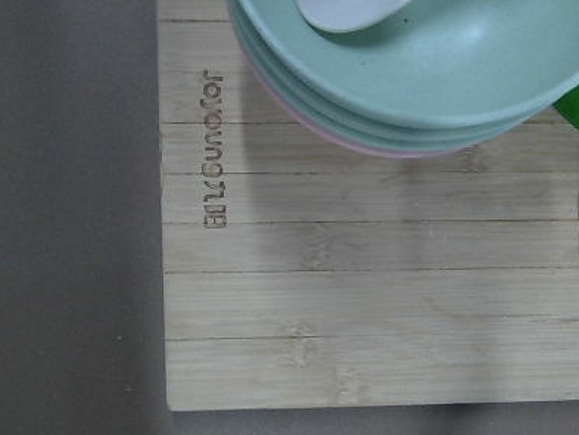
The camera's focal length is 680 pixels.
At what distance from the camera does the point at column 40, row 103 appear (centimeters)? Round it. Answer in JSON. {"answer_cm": 32}
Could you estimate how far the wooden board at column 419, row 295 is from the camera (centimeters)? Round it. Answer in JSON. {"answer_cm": 31}
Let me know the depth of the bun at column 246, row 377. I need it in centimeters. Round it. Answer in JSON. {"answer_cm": null}
